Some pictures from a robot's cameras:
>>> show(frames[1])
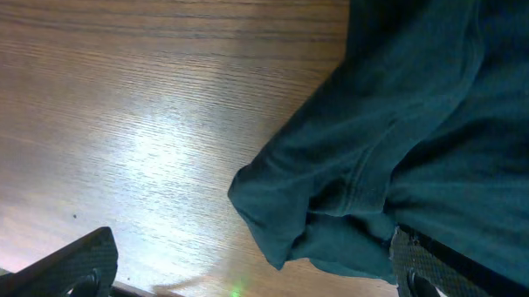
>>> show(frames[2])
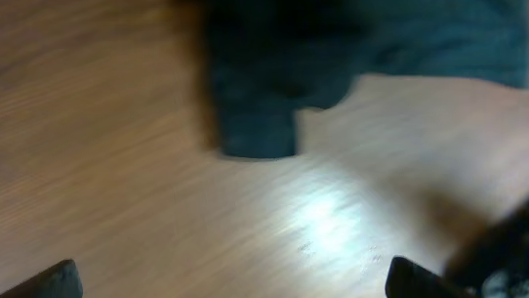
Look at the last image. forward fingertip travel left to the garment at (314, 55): 7.0 inches.
